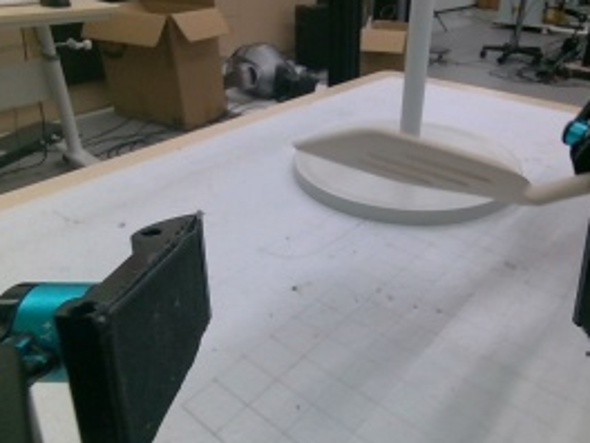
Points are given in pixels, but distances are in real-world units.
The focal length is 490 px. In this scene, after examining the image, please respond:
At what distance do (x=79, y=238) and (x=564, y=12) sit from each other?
172.21 inches

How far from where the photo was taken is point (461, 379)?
0.24 m

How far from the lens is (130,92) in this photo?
243.6 cm

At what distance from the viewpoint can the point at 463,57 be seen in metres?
3.65

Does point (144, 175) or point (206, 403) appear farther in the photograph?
point (144, 175)

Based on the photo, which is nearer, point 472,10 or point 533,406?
point 533,406

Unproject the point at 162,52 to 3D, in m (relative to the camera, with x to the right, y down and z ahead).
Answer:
(-0.574, -0.739, 2.183)

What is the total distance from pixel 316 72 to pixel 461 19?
238.5 centimetres

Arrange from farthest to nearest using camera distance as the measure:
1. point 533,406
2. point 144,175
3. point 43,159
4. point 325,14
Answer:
point 325,14
point 43,159
point 144,175
point 533,406

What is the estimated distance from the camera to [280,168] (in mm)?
460

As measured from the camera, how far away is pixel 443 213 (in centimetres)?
36.1

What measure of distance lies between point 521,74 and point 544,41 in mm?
735

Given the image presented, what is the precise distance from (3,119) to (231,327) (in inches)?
93.37

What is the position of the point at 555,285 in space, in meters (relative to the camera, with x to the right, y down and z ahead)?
(0.168, 0.041, 0.297)

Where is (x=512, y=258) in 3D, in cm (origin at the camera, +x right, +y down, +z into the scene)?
(15.2, 2.6, 32.4)

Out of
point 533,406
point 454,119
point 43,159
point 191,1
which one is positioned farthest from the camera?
point 191,1

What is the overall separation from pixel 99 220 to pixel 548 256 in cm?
33.4

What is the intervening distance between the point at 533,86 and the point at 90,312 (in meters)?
3.43

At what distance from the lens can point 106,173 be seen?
0.46 meters

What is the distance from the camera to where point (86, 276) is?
32.8 centimetres

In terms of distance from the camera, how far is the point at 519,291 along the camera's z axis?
0.962 feet

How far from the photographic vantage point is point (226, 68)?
2675mm

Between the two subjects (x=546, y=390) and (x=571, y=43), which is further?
(x=571, y=43)
